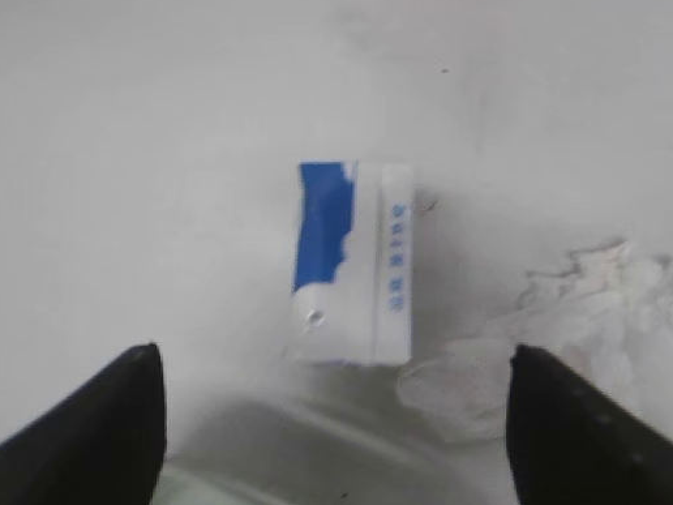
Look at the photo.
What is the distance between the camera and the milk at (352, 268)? approximately 7.4 inches
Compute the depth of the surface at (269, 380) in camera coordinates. approximately 11.8 inches
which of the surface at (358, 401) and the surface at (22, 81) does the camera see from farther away the surface at (22, 81)
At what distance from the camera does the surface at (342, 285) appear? approximately 7.4 inches
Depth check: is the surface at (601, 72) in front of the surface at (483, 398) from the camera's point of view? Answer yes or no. no
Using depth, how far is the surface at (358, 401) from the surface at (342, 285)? approximately 4.8 inches
